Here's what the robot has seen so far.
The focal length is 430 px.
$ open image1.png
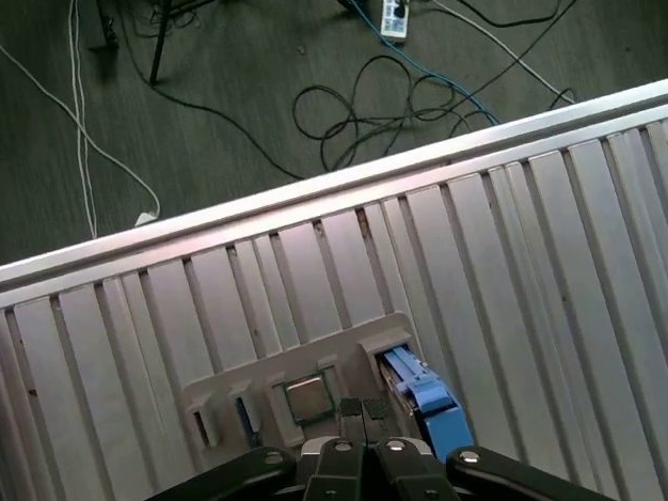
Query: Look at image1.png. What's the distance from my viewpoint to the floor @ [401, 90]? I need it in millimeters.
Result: ~1249 mm
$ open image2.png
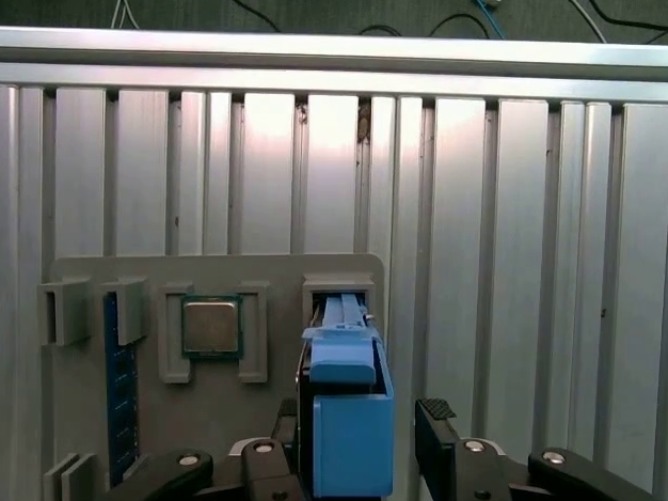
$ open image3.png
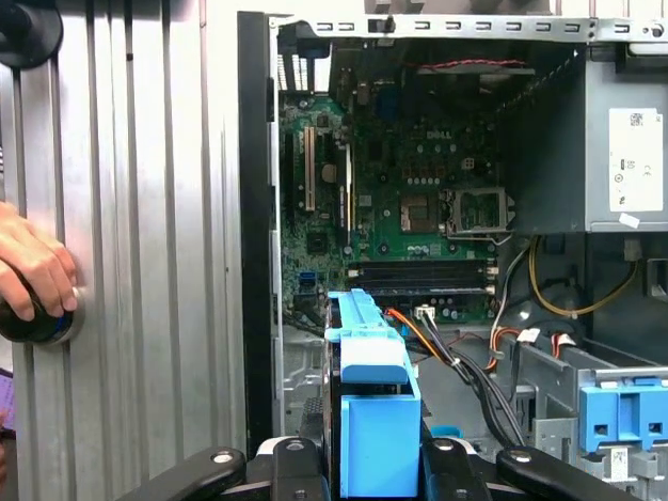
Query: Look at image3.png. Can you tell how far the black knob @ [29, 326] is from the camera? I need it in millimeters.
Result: ~409 mm
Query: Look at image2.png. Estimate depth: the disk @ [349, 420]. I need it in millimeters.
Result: ~108 mm
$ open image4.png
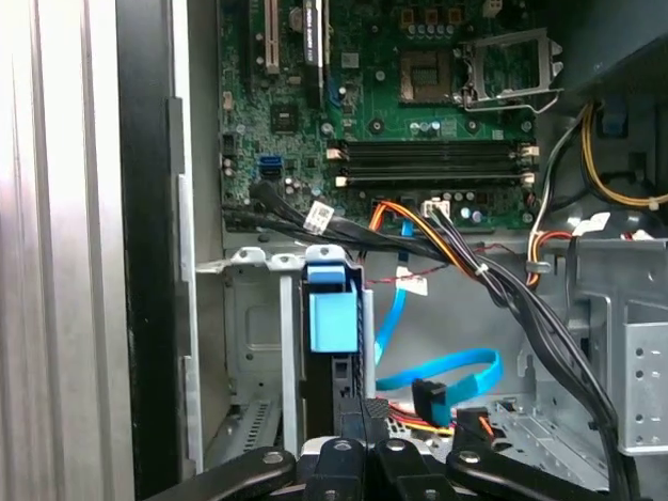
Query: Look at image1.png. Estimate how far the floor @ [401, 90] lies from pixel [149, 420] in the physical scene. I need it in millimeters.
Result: ~1138 mm
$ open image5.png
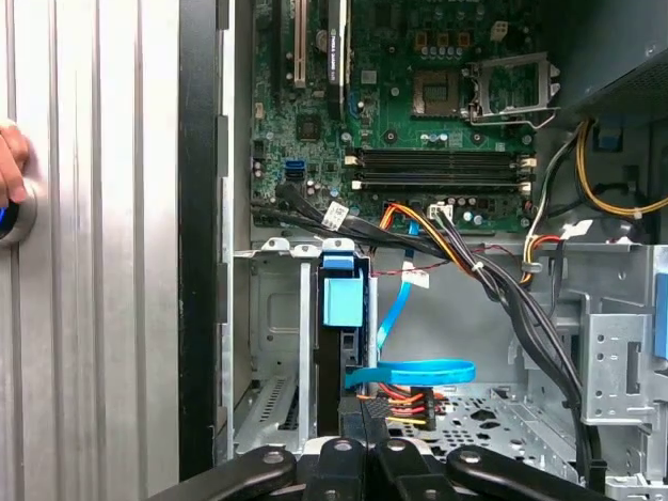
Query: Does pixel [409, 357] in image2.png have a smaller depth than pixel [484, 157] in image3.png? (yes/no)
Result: yes
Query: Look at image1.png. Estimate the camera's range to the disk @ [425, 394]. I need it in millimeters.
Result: ~219 mm
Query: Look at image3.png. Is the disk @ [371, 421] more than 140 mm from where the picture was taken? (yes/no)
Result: no
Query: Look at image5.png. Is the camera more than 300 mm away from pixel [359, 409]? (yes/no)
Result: no
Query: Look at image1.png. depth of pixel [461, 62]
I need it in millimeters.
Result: ~1263 mm
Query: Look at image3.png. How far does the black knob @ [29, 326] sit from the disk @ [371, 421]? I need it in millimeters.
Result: ~431 mm
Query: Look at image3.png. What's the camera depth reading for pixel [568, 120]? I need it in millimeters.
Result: ~341 mm
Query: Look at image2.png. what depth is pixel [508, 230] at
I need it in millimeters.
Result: ~269 mm
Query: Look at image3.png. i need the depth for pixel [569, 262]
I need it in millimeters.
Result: ~475 mm
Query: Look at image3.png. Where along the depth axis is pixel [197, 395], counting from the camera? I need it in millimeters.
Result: ~468 mm
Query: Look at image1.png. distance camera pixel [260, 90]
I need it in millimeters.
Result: ~1230 mm
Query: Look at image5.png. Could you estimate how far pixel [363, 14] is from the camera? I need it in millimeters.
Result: ~366 mm
